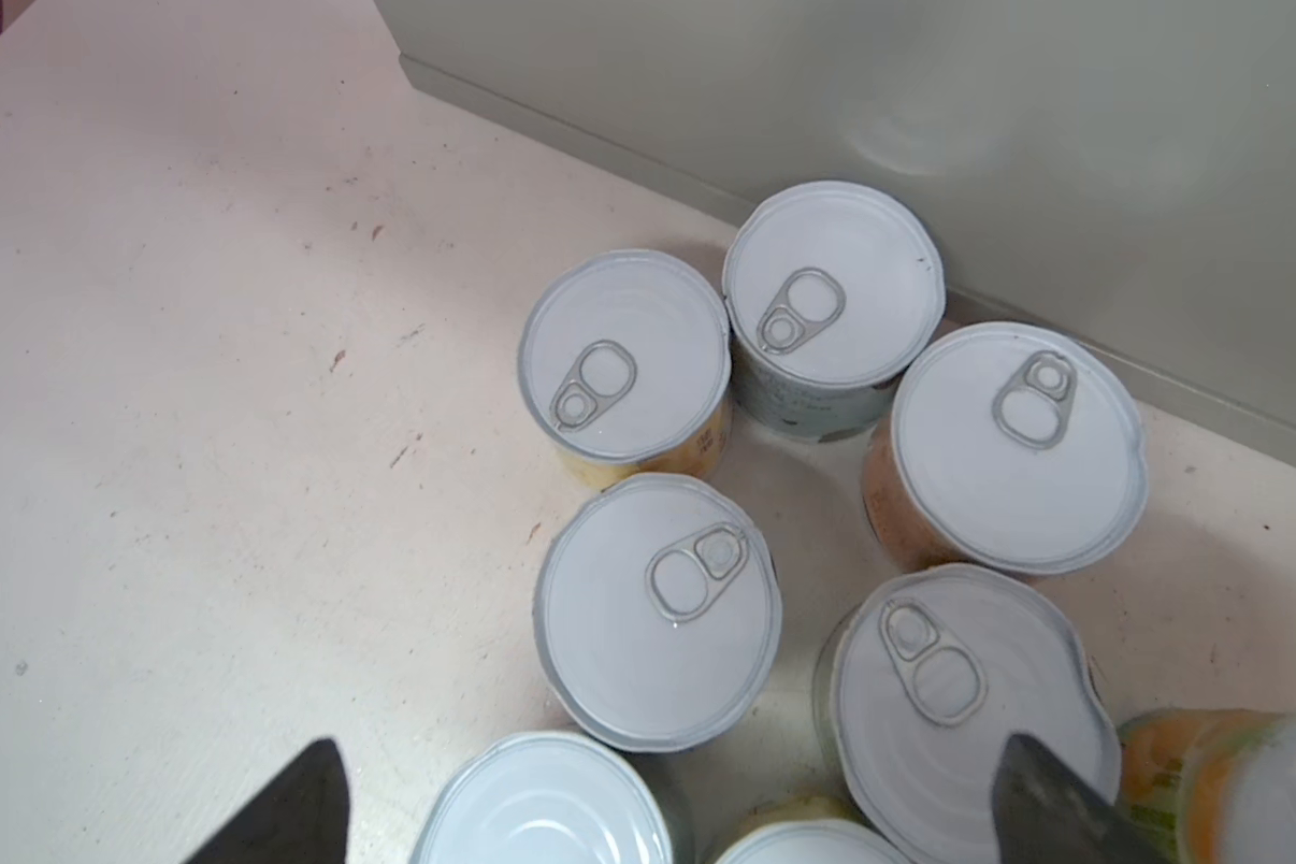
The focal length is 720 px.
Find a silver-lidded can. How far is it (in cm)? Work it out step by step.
Pixel: (653, 585)
Edge pixels: (545, 670), (771, 557)
Size in the image = √((771 - 545)² + (670 - 557)²) = 253 px
Real size ≈ 7.4 cm
Depth = focal length × real size / size in the image = 720 × 7.4 / 253 = 21.1 cm
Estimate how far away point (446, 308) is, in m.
0.333
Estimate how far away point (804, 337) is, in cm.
24.3
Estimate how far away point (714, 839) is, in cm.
24.4
